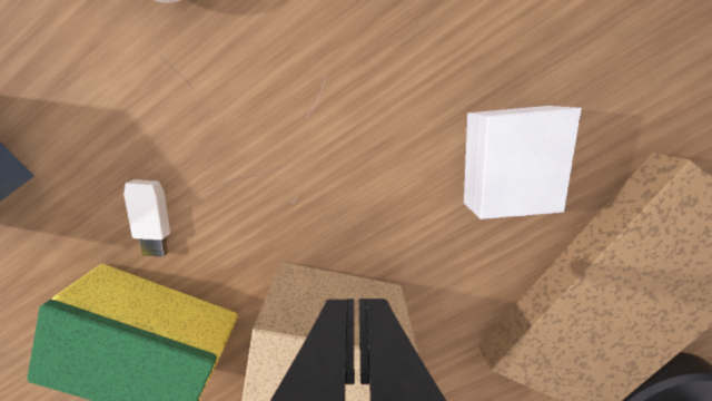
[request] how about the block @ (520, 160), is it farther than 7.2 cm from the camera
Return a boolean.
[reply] true
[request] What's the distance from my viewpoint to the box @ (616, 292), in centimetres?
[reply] 16.5
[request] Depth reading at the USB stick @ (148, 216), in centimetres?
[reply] 15.8
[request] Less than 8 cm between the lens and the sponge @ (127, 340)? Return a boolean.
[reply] false
